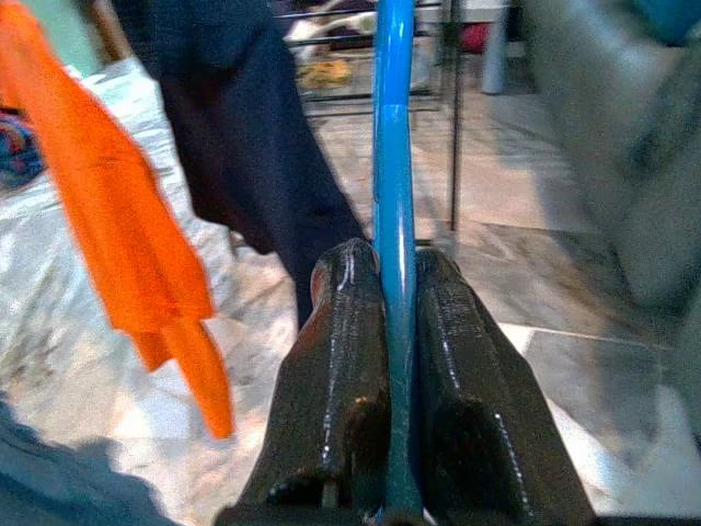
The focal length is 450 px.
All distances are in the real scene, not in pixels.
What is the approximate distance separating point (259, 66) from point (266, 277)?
731mm

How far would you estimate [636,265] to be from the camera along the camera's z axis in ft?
2.58

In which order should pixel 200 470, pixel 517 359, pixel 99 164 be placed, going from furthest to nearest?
pixel 200 470 → pixel 99 164 → pixel 517 359

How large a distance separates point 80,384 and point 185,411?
0.24m

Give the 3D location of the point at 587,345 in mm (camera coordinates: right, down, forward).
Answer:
(433, 158, 806)

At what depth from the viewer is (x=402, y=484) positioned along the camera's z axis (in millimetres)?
66

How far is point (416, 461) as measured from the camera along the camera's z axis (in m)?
0.07

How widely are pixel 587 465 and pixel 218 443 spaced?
1.964 feet

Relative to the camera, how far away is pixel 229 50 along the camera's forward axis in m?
0.31

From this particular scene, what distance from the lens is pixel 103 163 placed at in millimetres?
351

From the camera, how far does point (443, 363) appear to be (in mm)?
62

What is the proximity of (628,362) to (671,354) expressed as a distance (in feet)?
0.26

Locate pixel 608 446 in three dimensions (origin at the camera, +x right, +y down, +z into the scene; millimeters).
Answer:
(399, 290, 683)

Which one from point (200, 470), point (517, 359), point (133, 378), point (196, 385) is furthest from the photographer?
point (133, 378)

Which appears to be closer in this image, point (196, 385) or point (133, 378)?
point (196, 385)

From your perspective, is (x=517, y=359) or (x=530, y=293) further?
(x=530, y=293)

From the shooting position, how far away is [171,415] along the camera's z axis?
812 mm

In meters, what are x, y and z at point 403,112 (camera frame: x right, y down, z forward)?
(0.012, -0.035, 0.104)

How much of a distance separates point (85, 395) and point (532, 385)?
3.256 feet

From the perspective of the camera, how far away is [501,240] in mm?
998

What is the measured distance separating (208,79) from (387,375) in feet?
1.11

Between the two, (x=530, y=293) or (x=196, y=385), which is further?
(x=530, y=293)

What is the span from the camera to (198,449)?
766 millimetres
